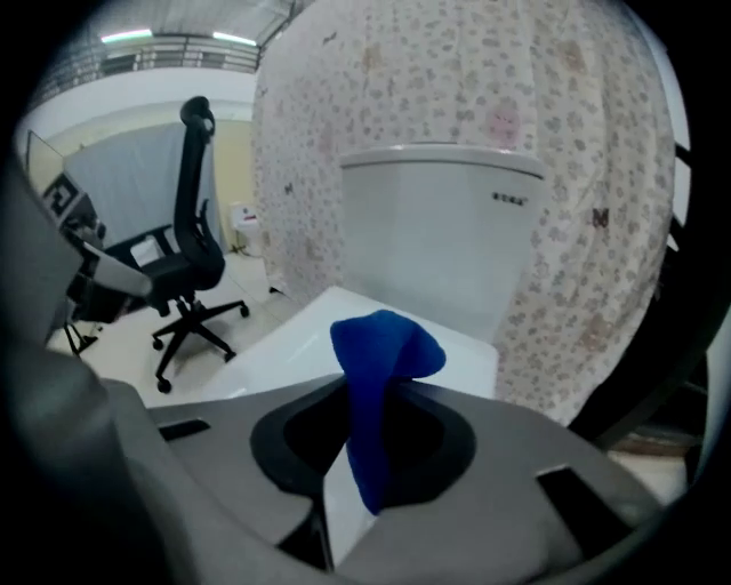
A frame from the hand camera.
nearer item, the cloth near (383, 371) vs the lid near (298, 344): cloth
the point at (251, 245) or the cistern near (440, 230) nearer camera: cistern near (440, 230)
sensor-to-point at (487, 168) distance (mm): 173
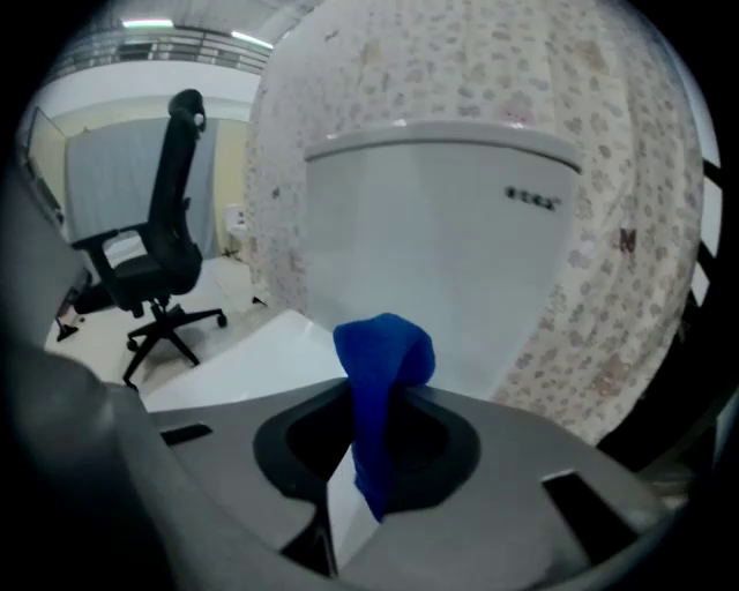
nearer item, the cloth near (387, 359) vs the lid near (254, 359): cloth
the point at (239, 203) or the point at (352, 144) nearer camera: point at (352, 144)
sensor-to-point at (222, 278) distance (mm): 1288
